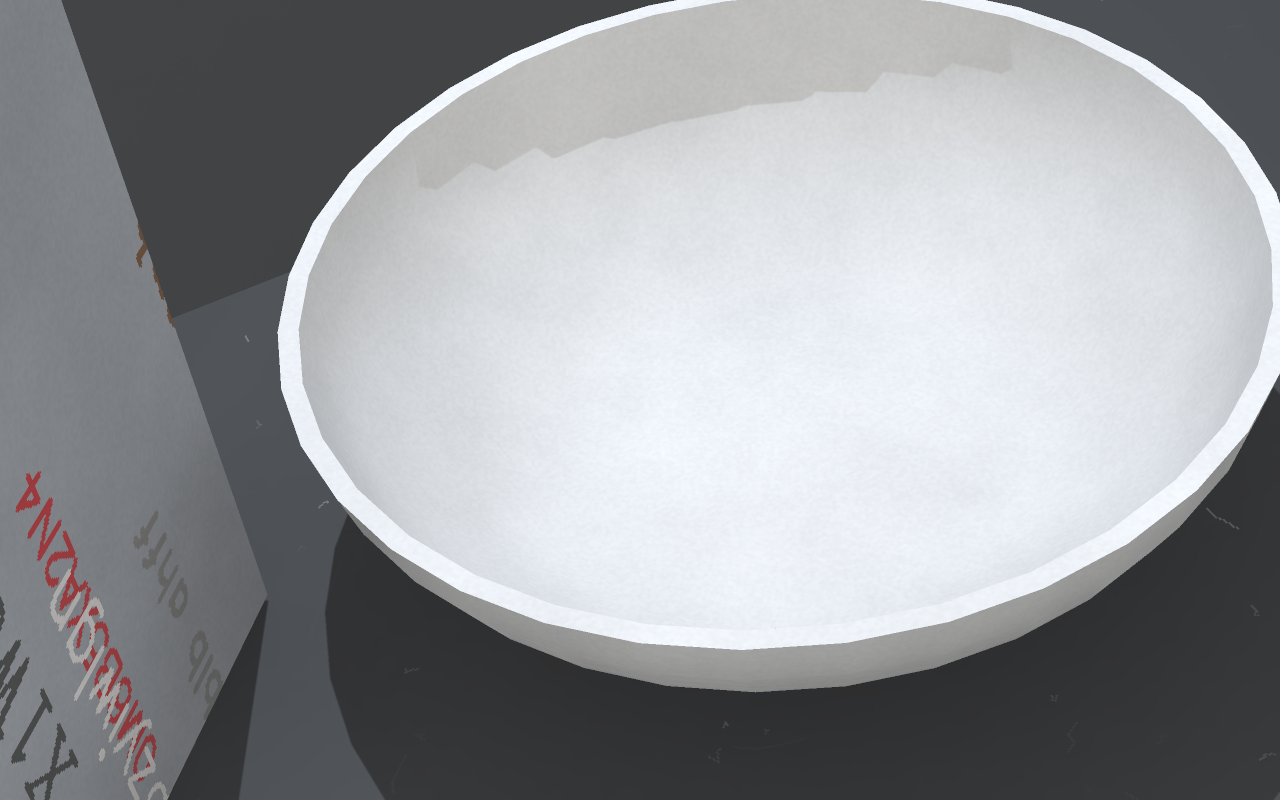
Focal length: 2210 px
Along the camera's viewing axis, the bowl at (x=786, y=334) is 35.0 cm out.
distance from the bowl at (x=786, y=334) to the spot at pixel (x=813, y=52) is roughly 4.9 cm
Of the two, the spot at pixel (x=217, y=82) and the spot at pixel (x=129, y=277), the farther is the spot at pixel (x=217, y=82).
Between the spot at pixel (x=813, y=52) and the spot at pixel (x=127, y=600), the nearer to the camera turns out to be the spot at pixel (x=127, y=600).
